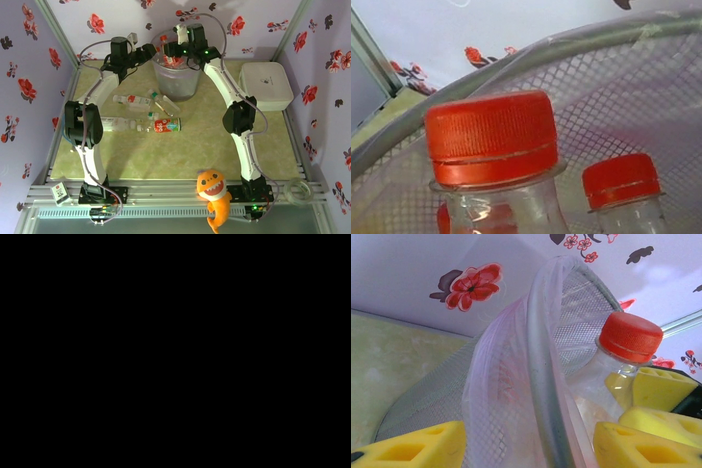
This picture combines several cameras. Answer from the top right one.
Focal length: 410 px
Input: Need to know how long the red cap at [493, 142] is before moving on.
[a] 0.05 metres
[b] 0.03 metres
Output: b
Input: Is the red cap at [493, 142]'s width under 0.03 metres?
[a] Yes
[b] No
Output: a
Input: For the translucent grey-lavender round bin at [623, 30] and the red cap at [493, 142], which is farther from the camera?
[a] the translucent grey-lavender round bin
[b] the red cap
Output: a
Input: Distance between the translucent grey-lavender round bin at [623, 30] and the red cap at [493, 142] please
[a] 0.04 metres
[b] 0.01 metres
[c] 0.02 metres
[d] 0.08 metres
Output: d
